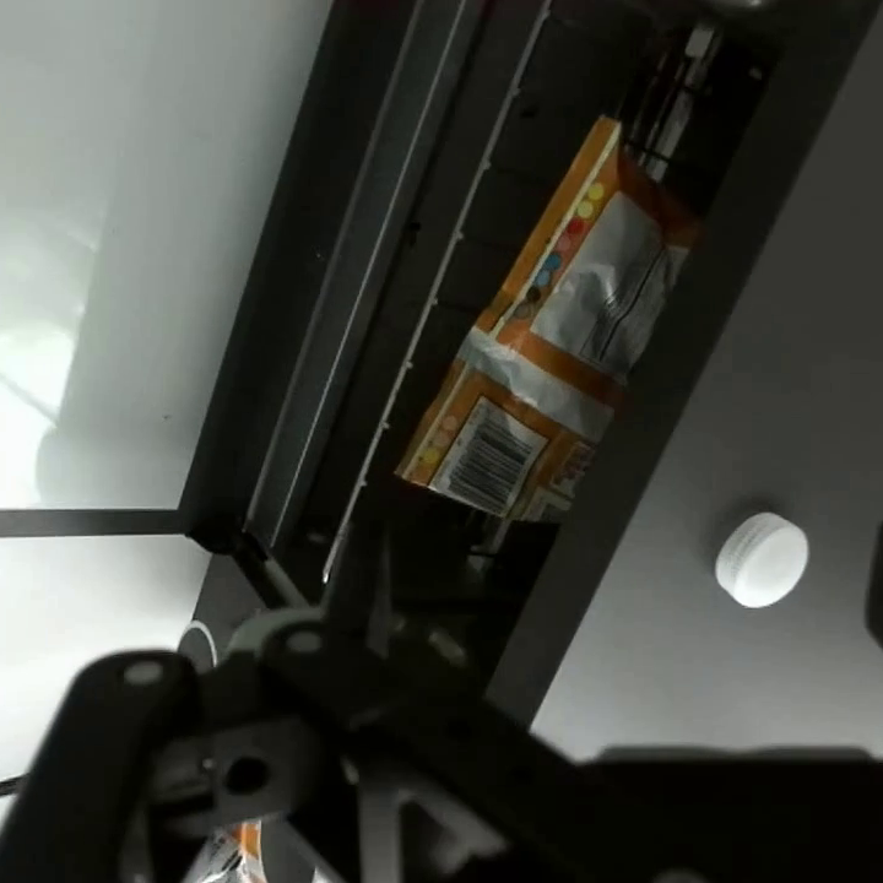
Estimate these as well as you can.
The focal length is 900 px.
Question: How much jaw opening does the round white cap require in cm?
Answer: A gripper closing on the round white cap needs an opening of about 2.6cm.

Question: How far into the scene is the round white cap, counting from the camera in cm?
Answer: From the viewpoint of this photo, the round white cap is 24.4cm away.

